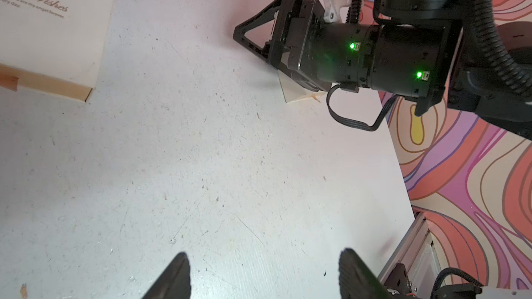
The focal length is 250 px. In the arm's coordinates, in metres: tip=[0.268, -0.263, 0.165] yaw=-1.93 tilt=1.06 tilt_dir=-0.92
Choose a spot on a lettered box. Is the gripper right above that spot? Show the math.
Lettered box: at (6, 2)
Going straight down, the gripper lands at: (131, 246)
Offset right in the picture ≈ -0.106 m
Offset up in the picture ≈ 0.133 m
Picture right, in the arm's axes = (cos(yaw), sin(yaw)) = (cos(-1.93), sin(-1.93)) = (-0.352, -0.936)
Picture up, in the arm's axes = (-sin(yaw), cos(yaw)) = (0.936, -0.352)
Move = offset right · picture right + offset up · picture up = -0.106 · (-0.352, -0.936) + 0.133 · (0.936, -0.352) = (0.162, 0.052) m
Target = tip + move = (0.268, -0.263) + (0.162, 0.052) = (0.430, -0.211) m
Length of the move = √(0.162² + 0.052²) = 0.170 m
Lined up (within 0.02 m)? 0.170 ≥ 0.02, so no
